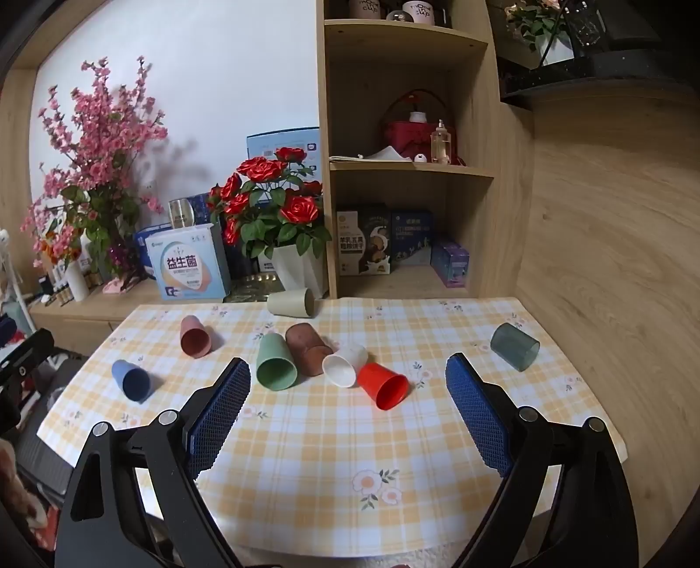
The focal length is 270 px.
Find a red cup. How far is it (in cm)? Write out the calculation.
Position in the image: (375, 381)
Edge pixels: (368, 394), (395, 372)
Apparent size = sqrt((395 - 368)^2 + (394 - 372)^2) = 35 px
True size: about 5.2 cm
Depth = focal length * true size / apparent size = 270 * 5.2 / 35 = 40.1 cm
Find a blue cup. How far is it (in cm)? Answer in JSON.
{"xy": [132, 379], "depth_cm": 38.3}
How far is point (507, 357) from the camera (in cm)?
45.4
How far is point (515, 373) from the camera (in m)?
0.43
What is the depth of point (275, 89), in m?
0.73
